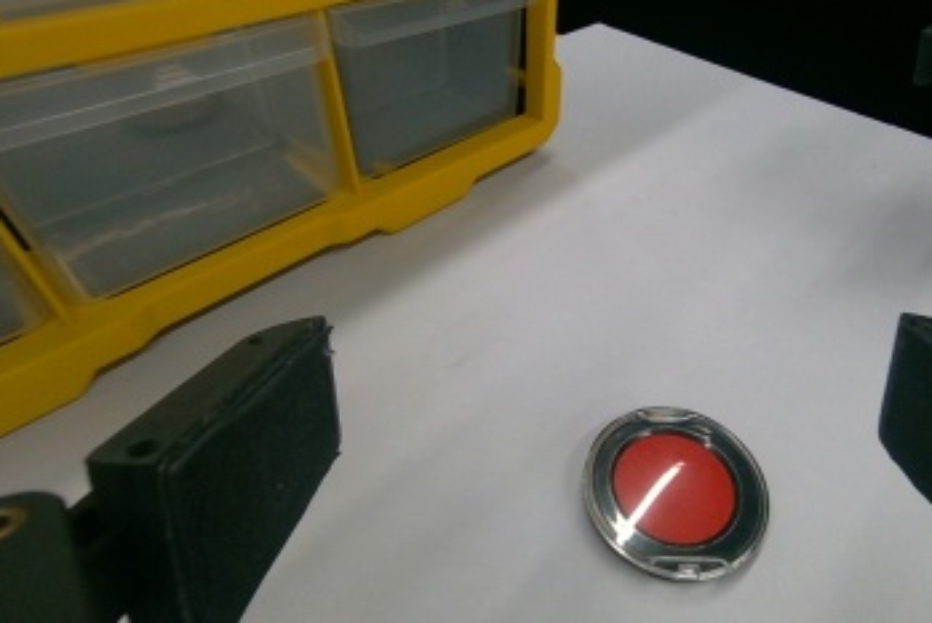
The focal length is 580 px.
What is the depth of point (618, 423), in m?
0.21
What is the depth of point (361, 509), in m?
0.19
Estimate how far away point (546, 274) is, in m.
0.28
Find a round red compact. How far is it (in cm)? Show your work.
Position in the image: (674, 487)
Opposite edges: (590, 450), (762, 536)
Apparent size = √((762 - 590)² + (536 - 450)²) = 192 px
Actual size ≈ 6.0 cm
Distance = focal length × actual size / apparent size = 580 × 6.0 / 192 = 18.1 cm
